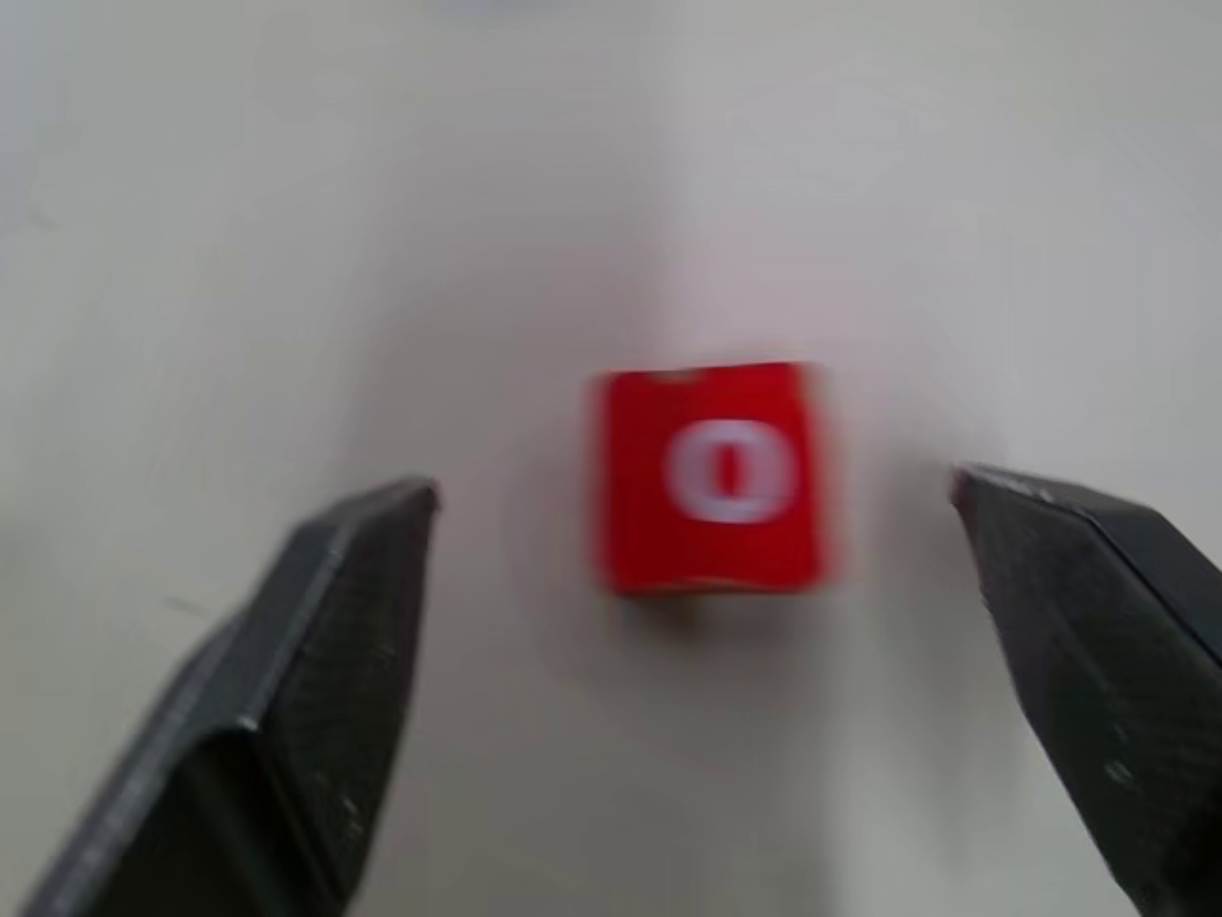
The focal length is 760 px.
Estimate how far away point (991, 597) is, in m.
0.089
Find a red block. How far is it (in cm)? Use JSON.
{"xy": [711, 476], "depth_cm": 9.7}
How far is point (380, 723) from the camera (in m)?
0.076
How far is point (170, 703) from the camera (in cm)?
5.9
